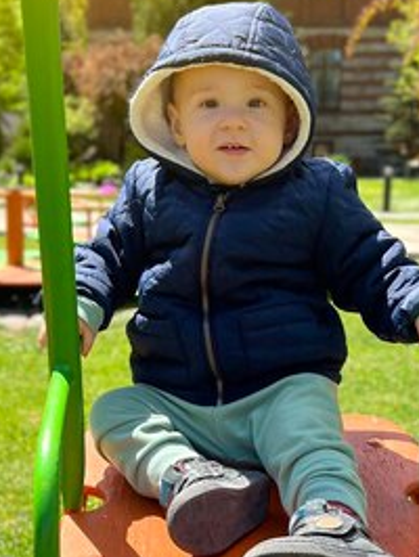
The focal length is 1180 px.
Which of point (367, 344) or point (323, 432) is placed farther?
point (367, 344)

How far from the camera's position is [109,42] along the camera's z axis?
27.2m

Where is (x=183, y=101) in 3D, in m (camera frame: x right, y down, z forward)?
(-0.05, -0.33, 2.27)

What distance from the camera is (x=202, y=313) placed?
2.28 m

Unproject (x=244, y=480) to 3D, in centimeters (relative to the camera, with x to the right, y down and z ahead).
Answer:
(6, 35, 200)

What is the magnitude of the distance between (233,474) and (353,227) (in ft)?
1.85

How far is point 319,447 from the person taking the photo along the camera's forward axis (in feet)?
6.65

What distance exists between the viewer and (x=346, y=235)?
229 cm

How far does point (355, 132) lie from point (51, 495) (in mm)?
27197

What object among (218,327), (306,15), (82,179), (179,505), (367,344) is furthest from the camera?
(306,15)

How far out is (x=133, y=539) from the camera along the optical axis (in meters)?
2.02

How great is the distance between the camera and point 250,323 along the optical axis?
225 centimetres

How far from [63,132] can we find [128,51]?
23.5 meters

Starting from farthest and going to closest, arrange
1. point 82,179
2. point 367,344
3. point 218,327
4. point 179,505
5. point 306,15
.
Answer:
point 306,15 → point 82,179 → point 367,344 → point 218,327 → point 179,505

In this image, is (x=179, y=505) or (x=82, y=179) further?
(x=82, y=179)

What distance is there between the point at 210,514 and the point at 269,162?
0.71m

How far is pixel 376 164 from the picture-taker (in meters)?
28.3

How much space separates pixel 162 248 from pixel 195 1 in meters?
23.5

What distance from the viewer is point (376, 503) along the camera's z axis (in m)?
2.15

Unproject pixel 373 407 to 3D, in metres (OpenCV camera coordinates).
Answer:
(0.81, 0.64, 5.81)

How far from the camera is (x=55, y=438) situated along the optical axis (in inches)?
66.7

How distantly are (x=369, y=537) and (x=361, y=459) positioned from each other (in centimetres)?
43

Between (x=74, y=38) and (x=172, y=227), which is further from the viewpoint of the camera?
(x=74, y=38)
